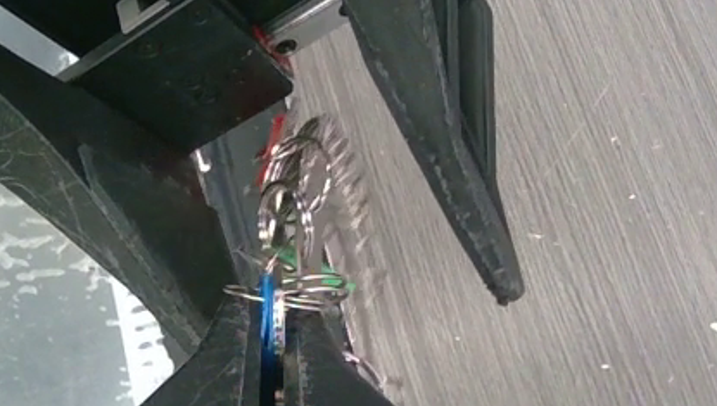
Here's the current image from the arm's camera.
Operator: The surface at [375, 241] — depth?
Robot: 0.434 m
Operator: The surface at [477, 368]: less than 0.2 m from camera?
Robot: no
